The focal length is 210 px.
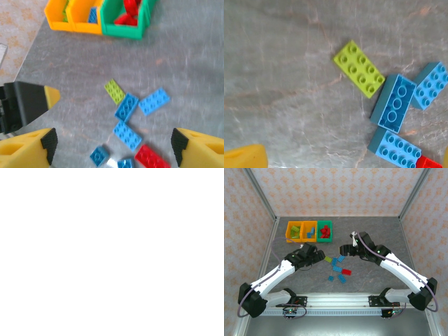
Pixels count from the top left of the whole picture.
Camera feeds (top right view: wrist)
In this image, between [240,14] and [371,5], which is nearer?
[240,14]

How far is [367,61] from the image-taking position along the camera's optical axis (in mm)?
239

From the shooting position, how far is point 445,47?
29.6 cm

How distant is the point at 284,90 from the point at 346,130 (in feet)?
0.28

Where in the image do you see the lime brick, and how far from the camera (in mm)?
(358, 69), 235 mm

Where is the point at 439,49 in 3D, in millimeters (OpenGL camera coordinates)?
(152, 51, -292)

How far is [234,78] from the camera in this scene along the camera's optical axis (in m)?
0.20

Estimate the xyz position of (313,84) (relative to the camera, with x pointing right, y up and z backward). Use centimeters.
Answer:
(-2.4, 0.0, -22.8)

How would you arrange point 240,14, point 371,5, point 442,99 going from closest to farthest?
1. point 240,14
2. point 371,5
3. point 442,99

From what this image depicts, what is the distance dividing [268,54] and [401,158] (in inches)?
7.54

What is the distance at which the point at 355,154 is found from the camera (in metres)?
0.25

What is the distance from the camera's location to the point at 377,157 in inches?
10.32

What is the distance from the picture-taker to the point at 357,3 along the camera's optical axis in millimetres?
241

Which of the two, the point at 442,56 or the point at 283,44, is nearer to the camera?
the point at 283,44

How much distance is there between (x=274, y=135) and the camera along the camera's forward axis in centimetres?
21.6

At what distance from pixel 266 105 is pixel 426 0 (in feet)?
0.81

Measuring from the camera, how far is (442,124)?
0.989ft

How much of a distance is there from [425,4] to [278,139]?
255 mm
